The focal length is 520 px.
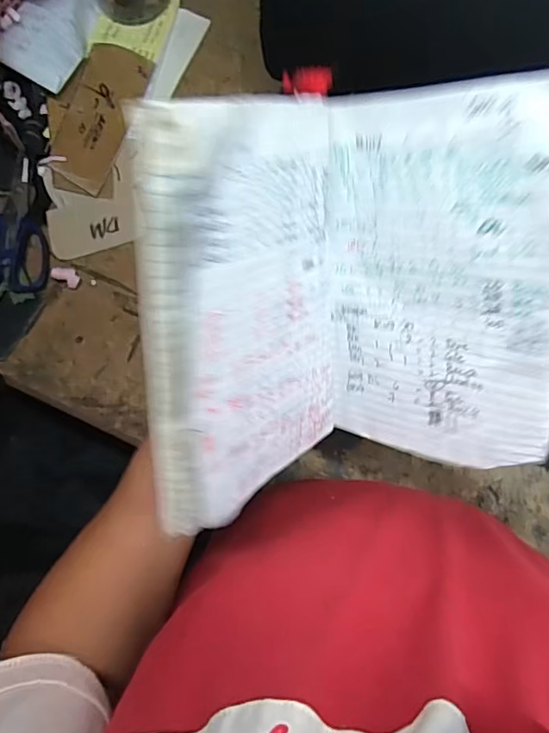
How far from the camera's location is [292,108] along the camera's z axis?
229 mm

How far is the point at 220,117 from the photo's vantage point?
0.19m

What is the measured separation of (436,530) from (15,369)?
0.45m

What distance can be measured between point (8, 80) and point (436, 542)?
0.61 metres

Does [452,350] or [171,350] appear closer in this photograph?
[171,350]

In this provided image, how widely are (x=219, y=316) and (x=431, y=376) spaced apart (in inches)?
5.41

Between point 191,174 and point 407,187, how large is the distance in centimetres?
12.1

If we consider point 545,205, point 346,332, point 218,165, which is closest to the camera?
point 218,165

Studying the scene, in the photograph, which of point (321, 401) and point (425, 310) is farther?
point (321, 401)

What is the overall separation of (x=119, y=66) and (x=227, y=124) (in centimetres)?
47.8

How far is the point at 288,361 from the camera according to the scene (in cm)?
28.1

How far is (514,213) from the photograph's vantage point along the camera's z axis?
233mm

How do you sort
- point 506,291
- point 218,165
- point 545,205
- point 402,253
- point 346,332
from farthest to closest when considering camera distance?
point 346,332 → point 402,253 → point 506,291 → point 545,205 → point 218,165

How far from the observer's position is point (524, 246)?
0.24 m

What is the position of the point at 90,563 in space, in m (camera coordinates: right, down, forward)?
(-0.110, 0.118, 0.314)

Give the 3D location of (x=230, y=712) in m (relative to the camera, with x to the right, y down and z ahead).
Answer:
(-0.014, 0.113, 0.171)

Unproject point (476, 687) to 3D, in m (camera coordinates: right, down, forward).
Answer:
(0.073, 0.116, 0.186)

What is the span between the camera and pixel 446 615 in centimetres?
21.7

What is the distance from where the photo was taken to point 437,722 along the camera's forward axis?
0.532ft

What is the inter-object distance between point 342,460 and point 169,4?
1.768ft

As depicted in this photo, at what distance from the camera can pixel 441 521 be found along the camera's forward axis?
1.050ft

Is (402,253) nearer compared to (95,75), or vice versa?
(402,253)

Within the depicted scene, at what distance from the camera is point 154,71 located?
1.898ft
